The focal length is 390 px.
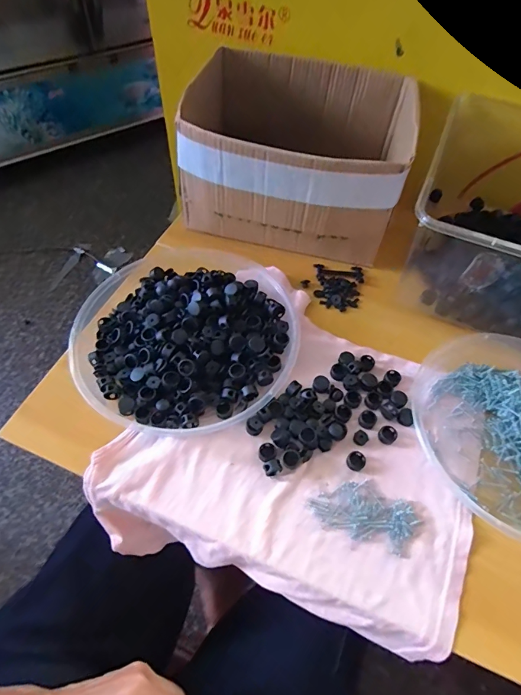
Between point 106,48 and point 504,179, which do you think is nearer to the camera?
point 504,179

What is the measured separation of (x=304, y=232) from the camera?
0.490 metres

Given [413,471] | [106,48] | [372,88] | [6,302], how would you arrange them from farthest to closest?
[106,48] > [6,302] > [372,88] > [413,471]

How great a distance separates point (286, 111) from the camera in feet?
1.915

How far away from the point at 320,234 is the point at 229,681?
0.505 meters

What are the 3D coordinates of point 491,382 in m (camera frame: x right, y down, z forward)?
(0.241, 0.036, 0.405)

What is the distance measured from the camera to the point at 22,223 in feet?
4.207

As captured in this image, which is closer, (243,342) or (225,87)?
(243,342)

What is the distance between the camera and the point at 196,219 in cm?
53.2

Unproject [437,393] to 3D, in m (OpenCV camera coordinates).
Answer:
(0.189, 0.049, 0.414)

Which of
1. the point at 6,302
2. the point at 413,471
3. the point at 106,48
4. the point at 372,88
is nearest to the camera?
the point at 413,471

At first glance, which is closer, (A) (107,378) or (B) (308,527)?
(B) (308,527)

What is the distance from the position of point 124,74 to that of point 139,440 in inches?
56.66

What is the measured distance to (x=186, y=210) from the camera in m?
0.527

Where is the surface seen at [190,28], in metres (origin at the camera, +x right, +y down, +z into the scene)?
(-0.103, -0.473, 0.575)

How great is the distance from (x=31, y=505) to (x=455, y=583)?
2.752 feet

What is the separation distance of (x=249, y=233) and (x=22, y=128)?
1.204 meters

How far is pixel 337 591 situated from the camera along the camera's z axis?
319 mm

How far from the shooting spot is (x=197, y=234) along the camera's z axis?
0.546m

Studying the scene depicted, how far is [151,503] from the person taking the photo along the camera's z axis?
0.350m

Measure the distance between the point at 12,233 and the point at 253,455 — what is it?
128.6 centimetres

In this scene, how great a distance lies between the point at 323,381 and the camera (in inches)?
16.28

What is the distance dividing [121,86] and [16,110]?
34.8 cm
